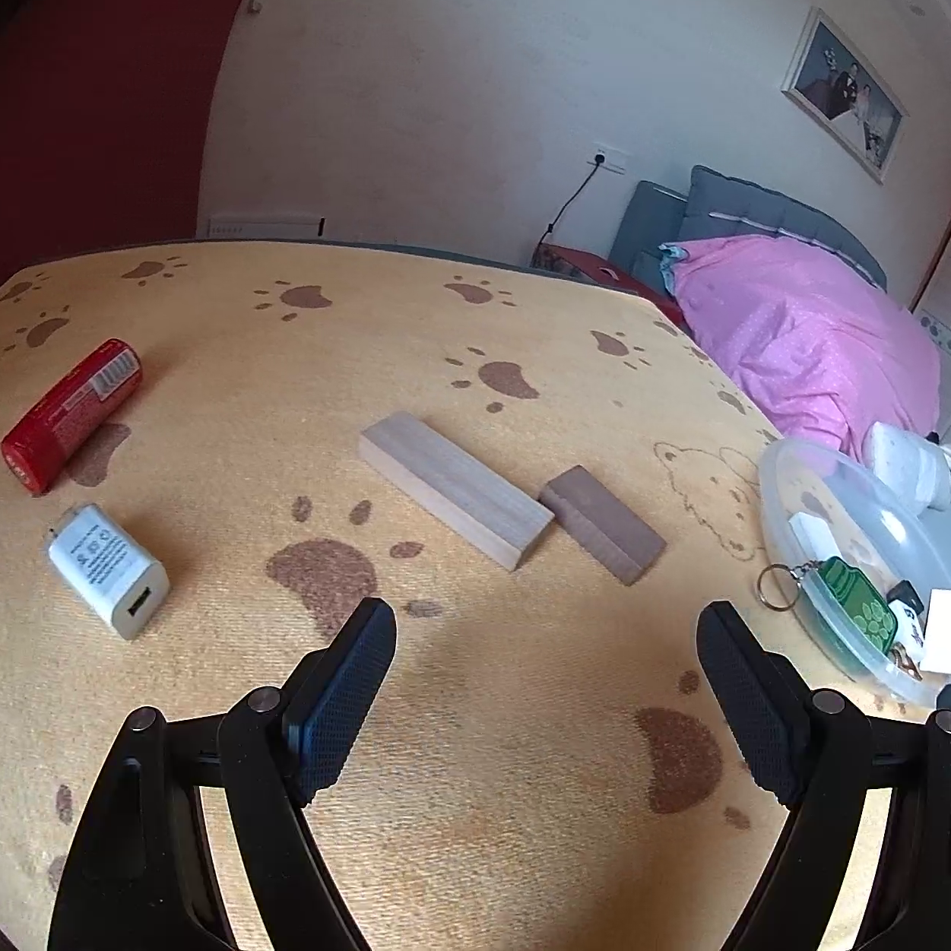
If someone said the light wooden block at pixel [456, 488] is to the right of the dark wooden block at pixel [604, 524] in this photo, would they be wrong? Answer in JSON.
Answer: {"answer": "yes"}
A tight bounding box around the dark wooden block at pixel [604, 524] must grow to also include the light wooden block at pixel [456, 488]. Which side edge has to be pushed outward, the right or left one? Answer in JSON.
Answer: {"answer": "left"}
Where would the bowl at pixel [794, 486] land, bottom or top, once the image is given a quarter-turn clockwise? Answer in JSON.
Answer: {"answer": "bottom"}
